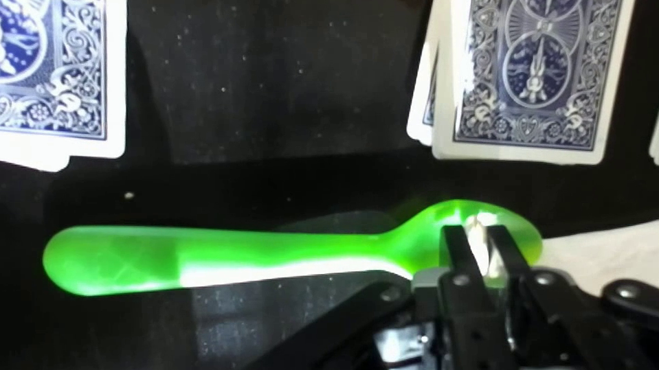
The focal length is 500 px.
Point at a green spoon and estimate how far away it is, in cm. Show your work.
Pixel: (104, 259)
Edges: (44, 266), (537, 232)
Size in the image = sqrt((537 - 44)^2 + (266 - 232)^2) = 494 px
True size: about 15.7 cm
Depth = focal length * true size / size in the image = 500 * 15.7 / 494 = 15.9 cm
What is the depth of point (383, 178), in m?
0.173
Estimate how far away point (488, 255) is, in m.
0.160
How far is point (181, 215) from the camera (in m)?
0.161
